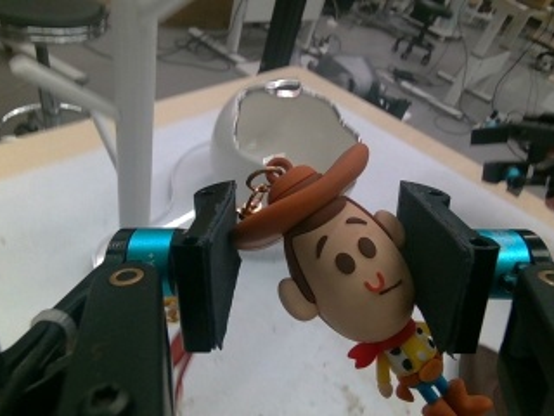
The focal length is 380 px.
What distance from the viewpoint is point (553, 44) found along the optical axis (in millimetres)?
4299

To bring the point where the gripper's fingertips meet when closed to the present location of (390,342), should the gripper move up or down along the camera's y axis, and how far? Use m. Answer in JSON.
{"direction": "down", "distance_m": 0.027}

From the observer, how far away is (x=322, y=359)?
0.904ft

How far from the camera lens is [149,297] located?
6.6 centimetres

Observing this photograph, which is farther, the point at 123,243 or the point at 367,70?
the point at 367,70

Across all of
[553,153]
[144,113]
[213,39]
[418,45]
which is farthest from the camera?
[418,45]

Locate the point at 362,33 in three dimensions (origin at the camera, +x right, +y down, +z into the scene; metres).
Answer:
(0.804, -1.631, 3.496)

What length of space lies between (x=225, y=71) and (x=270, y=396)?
6.946ft

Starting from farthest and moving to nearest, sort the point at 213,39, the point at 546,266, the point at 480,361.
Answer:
the point at 213,39 → the point at 480,361 → the point at 546,266

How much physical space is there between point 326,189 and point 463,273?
1.54 inches

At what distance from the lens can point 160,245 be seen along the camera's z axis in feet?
0.277

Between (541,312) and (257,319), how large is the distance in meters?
0.243

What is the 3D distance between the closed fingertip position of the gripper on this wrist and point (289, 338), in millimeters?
191

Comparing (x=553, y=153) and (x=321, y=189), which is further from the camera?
(x=553, y=153)

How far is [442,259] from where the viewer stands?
0.270 feet

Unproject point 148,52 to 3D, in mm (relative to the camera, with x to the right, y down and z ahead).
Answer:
(-63, -76, 184)

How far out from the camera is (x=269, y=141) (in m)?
0.377

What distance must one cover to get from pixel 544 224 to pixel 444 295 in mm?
548

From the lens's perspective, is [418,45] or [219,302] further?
[418,45]

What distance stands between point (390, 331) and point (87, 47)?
2.244m

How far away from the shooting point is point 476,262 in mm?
74

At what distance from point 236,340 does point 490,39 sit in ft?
9.057

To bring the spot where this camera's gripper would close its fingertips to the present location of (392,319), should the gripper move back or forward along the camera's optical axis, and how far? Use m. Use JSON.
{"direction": "back", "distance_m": 0.023}

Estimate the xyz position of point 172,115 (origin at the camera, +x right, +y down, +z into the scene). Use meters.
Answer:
(-0.135, -0.120, 0.488)

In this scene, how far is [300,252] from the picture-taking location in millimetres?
99

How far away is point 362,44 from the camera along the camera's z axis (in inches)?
127.24

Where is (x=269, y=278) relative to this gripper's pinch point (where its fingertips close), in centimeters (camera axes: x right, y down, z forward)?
(-1.8, 5.2, 20.6)
